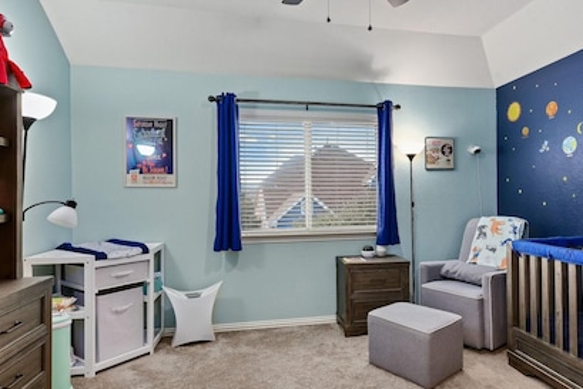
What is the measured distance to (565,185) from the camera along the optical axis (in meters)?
3.08

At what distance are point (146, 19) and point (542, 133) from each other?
348cm

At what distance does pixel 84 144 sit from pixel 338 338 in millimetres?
2712

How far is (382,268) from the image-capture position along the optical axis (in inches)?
134

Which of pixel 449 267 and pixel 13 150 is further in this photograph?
pixel 449 267

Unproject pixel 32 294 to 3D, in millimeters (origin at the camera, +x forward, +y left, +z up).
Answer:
(1962, 1194, -467)

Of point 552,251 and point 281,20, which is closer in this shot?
point 552,251

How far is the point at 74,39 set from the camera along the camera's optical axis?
3360 millimetres

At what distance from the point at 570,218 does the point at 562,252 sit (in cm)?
106

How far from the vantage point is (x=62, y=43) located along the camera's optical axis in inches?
133

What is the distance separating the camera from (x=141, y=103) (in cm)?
361

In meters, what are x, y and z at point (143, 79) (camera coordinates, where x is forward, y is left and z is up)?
(3.61, 1.27, 1.00)

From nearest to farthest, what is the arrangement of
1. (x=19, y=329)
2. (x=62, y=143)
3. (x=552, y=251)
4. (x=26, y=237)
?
(x=19, y=329), (x=552, y=251), (x=26, y=237), (x=62, y=143)

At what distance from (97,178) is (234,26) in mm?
1731

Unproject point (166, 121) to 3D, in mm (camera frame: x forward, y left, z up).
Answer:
(3608, 1080, 635)

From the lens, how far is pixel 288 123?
3798 millimetres

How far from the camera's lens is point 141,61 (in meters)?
3.56

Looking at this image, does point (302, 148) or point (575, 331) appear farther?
point (302, 148)

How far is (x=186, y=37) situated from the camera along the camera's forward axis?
134 inches

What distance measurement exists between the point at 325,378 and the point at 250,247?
57.6 inches

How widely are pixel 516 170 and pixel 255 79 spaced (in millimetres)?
2665

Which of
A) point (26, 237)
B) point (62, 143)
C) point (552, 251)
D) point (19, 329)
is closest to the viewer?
point (19, 329)

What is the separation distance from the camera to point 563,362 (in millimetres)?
2172
